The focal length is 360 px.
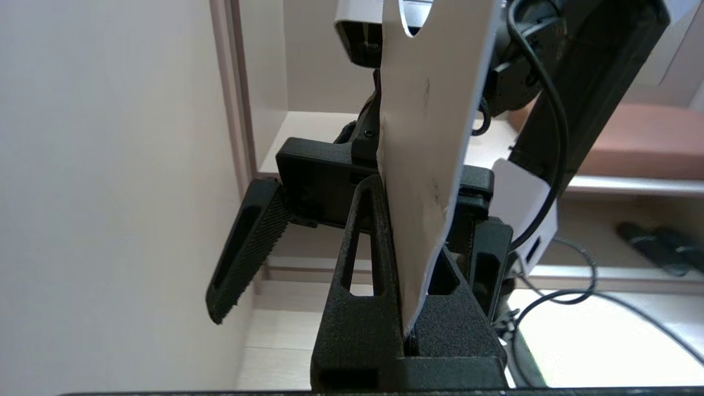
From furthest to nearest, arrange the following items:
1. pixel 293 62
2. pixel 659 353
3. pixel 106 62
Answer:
pixel 293 62, pixel 659 353, pixel 106 62

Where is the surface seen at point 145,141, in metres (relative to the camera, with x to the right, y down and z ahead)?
(-0.275, -0.080, 0.466)

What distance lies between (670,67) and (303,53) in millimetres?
1318

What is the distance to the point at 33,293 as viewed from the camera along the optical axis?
289mm

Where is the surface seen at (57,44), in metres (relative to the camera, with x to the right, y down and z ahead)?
(-0.267, -0.142, 0.317)

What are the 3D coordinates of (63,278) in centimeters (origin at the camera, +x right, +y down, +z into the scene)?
(-26.6, 7.0, 32.1)

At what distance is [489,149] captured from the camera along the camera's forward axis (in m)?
1.150

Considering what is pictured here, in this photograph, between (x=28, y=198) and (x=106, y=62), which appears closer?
(x=28, y=198)

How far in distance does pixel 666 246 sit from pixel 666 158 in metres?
0.465

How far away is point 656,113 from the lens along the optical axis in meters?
1.264

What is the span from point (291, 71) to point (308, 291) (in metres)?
0.803

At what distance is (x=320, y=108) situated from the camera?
1.408 metres

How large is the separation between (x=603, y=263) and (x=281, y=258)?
1.104m

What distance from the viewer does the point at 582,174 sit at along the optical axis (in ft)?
3.388

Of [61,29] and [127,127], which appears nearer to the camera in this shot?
[61,29]

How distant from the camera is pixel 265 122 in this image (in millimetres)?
1052

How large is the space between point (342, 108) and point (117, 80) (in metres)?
1.050

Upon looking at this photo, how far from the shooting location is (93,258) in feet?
1.186

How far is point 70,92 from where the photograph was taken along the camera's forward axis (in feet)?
1.090

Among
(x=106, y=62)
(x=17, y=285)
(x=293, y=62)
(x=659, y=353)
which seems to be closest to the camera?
(x=17, y=285)

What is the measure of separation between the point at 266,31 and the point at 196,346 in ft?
2.808

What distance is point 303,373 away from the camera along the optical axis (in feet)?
3.029

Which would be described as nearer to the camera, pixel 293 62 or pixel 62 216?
pixel 62 216
